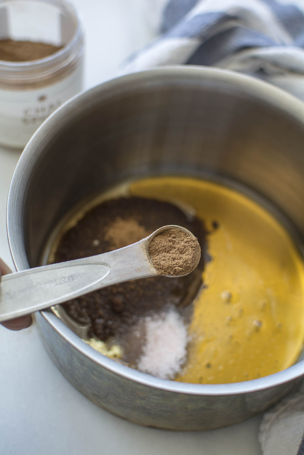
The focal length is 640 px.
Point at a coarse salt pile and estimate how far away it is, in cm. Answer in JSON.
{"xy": [163, 345], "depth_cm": 31.3}
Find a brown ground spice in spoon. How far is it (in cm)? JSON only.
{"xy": [174, 252], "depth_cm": 27.4}
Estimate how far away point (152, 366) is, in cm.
30.7
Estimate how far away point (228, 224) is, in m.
0.367
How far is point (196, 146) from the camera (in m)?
0.370
